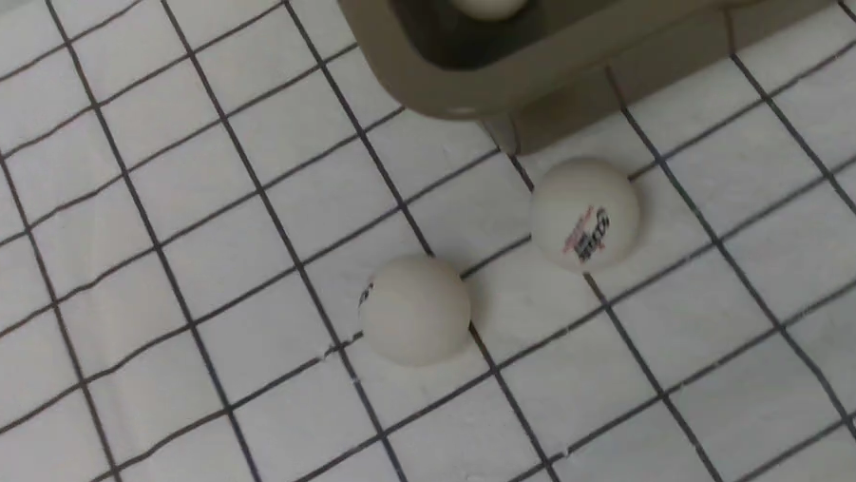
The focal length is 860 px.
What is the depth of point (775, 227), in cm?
31.9
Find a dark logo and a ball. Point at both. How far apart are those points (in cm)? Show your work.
Dark logo: at (583, 241), depth: about 30.3 cm
Ball: at (414, 307), depth: about 29.3 cm
Gap across the image: about 6.4 cm
Depth gap = 30.3 - 29.3 = 1.0 cm
Straight-line distance = sqrt(gap across the image^2 + depth gap^2) = sqrt(6.4^2 + 1.0^2) = 6.5 cm
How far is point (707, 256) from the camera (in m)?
0.319
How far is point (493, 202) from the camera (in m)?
0.338
